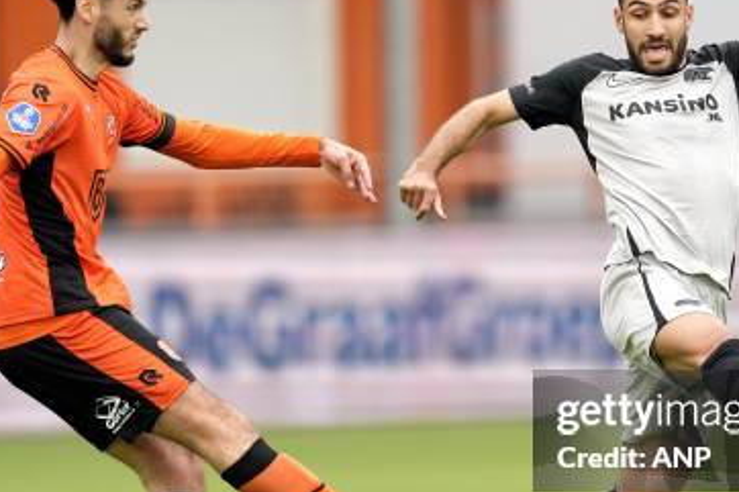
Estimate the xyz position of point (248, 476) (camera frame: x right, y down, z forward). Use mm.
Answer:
(-375, 713, 18811)

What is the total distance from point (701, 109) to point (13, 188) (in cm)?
242

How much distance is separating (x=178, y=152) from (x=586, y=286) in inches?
892

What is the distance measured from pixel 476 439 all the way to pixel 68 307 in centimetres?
2218

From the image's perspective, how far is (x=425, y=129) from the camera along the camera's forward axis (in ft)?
197

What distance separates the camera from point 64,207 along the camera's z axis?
61.8 ft

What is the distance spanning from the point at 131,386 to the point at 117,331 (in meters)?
0.24

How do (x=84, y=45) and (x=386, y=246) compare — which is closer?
(x=84, y=45)

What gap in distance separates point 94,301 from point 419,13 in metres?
43.7

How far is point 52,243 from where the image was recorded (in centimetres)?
1878

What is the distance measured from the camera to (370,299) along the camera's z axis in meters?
42.6

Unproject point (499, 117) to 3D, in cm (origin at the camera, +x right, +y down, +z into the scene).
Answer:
(43, -43, 2014)

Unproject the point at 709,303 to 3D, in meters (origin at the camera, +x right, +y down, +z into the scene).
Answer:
(1.10, 0.18, 19.62)

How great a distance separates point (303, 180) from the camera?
45542 mm

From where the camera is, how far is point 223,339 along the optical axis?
42100mm

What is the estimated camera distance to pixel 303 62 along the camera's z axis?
64212 millimetres

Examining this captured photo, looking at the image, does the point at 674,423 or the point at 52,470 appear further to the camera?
the point at 52,470

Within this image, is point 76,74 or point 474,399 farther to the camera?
point 474,399

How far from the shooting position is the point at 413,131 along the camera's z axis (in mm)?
46882

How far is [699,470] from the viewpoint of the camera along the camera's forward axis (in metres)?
19.7

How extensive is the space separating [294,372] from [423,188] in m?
23.0
